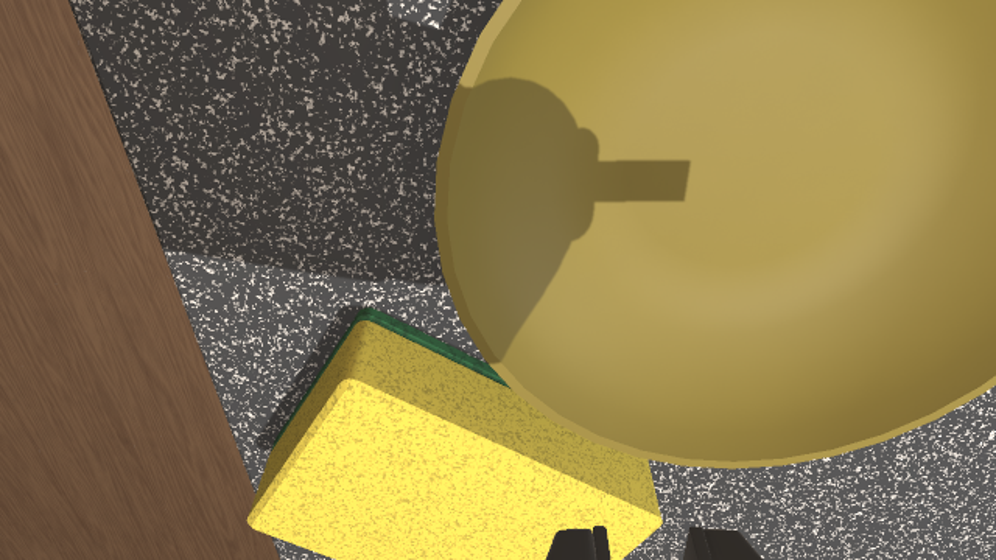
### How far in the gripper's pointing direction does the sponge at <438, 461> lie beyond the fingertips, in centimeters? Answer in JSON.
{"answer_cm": 8.3}

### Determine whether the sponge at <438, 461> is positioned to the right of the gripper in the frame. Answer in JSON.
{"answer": false}

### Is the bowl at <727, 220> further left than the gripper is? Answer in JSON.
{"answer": false}

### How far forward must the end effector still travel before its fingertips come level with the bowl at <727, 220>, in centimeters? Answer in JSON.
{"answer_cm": 11.5}

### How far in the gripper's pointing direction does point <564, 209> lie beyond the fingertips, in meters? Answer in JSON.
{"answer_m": 0.111}

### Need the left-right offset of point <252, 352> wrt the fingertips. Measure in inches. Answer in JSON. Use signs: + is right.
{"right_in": -4.1}

